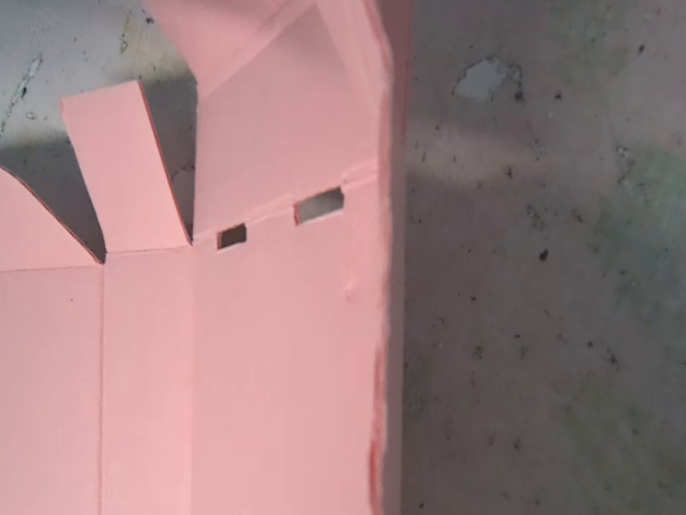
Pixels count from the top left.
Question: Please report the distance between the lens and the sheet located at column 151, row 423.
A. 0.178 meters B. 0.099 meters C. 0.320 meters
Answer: A. 0.178 meters

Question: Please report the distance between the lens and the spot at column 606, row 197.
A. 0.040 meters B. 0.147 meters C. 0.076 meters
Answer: B. 0.147 meters

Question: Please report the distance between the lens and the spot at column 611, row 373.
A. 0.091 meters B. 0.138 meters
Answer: B. 0.138 meters

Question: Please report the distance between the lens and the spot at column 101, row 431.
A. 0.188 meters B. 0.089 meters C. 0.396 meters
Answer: A. 0.188 meters

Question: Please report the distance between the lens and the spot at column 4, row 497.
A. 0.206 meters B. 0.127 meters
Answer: A. 0.206 meters

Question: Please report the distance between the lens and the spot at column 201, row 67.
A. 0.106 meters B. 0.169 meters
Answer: B. 0.169 meters

